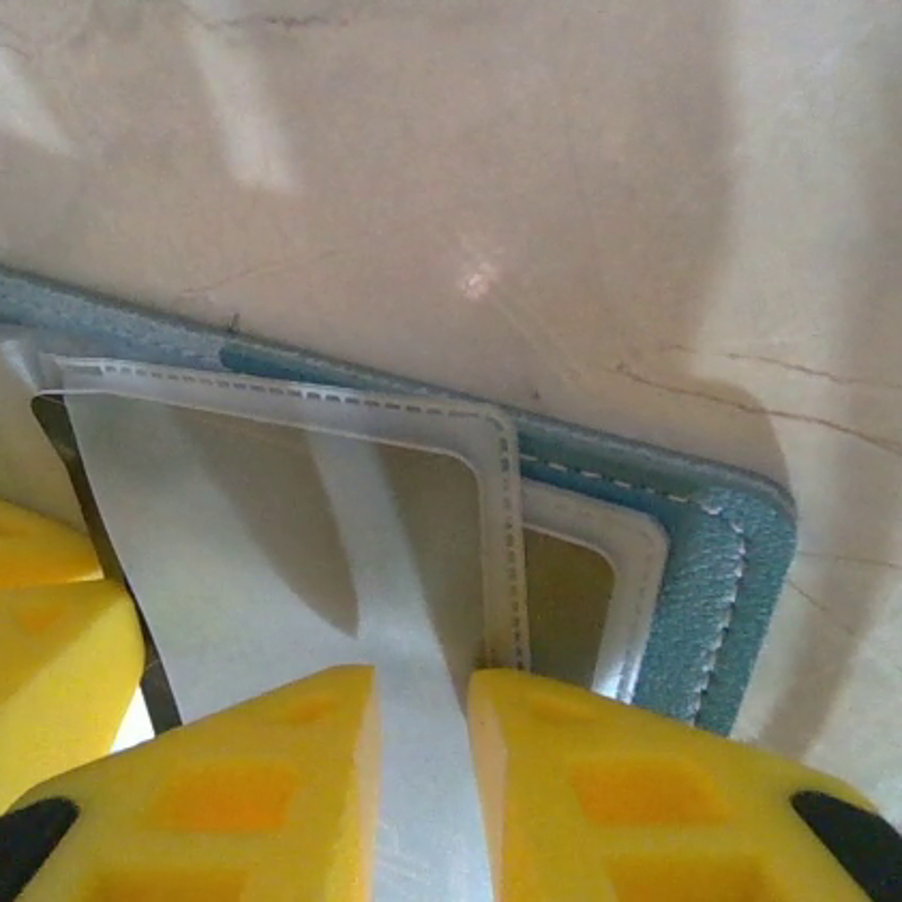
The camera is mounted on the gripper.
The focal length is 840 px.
**Calculate the end-effector-frame translation, excluding approach, that aligns the gripper with the pale card at 256,560. Report lengths in inches.**
Left by 0.8 inches / up by 0.5 inches

